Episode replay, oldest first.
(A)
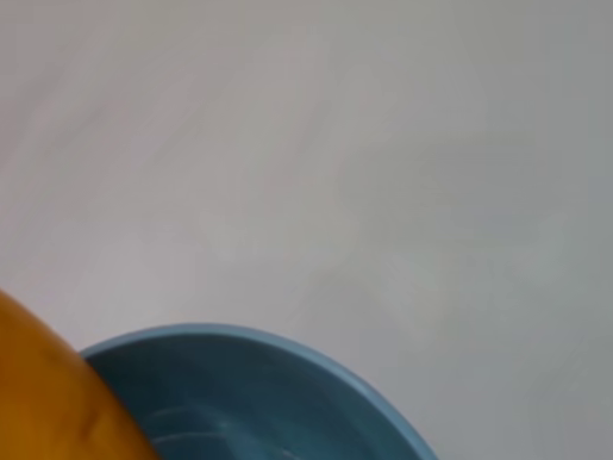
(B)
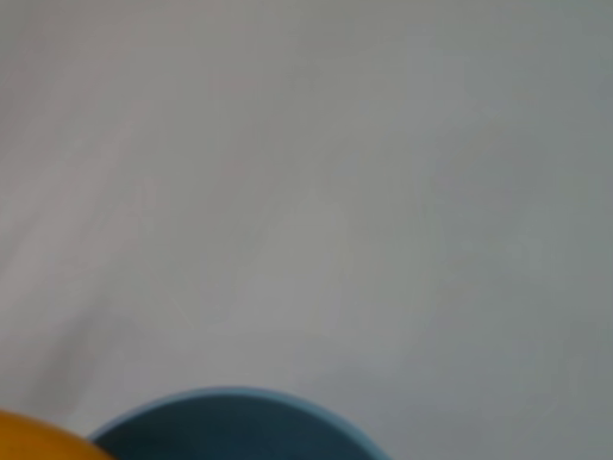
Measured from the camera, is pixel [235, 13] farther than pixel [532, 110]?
yes
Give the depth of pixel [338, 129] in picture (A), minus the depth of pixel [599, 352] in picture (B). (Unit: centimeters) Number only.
11.5
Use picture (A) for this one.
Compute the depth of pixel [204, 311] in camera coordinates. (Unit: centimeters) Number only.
35.9
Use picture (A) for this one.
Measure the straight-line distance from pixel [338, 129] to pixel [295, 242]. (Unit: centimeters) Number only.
7.6
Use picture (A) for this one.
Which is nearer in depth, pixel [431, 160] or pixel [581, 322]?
pixel [581, 322]
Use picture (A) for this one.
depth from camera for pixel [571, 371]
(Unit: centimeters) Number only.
28.8
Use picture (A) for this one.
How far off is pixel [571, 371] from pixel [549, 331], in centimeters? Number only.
1.9
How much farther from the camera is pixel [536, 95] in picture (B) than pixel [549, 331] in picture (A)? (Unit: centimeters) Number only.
6.8
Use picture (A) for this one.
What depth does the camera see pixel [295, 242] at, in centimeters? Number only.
36.6
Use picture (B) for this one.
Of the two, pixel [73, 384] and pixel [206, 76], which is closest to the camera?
pixel [73, 384]
